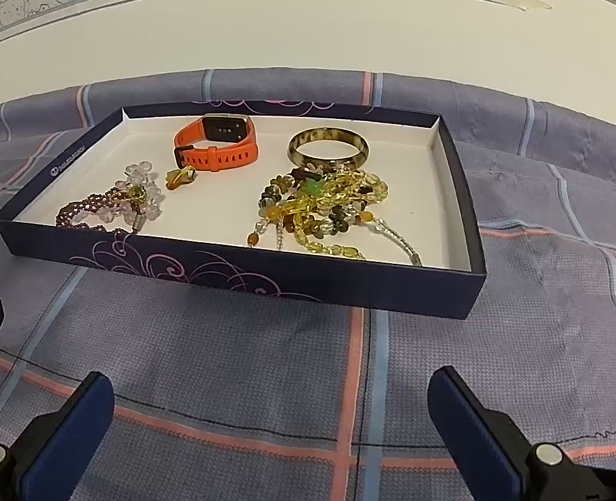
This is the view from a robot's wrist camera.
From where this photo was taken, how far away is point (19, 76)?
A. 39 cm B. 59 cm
A
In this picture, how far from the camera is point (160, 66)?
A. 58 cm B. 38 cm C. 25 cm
B
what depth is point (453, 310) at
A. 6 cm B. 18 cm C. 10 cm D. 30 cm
B
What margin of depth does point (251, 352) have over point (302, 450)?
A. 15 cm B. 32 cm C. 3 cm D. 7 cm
C
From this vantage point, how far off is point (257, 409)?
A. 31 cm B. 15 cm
B
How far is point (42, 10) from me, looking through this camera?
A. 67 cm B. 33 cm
B
